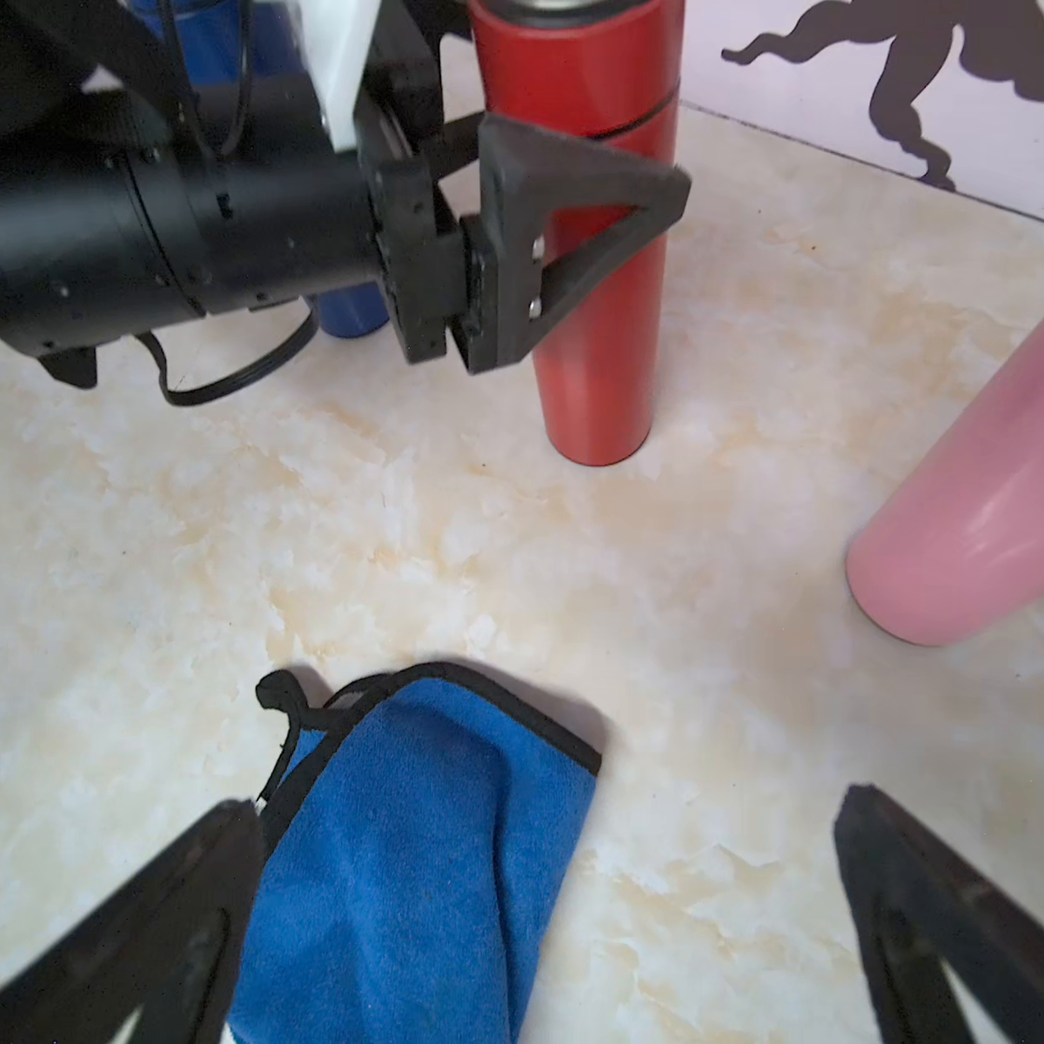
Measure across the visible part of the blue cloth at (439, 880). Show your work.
Physical size ≈ 12.8 cm
Opposite edges: (282, 834), (550, 913)
Apparent size = √((550 − 282)² + (913 − 834)²) = 279 px
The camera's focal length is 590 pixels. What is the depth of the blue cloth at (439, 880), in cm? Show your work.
Depth = focal length × physical size / apparent size = 590 × 12.8 / 279 = 27.1 cm
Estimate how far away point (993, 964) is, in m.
0.062
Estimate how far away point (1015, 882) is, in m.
0.254
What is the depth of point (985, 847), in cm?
26.1
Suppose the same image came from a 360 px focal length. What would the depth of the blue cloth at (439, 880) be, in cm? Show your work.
Depth = focal length × physical size / apparent size = 360 × 12.8 / 279 = 16.5 cm
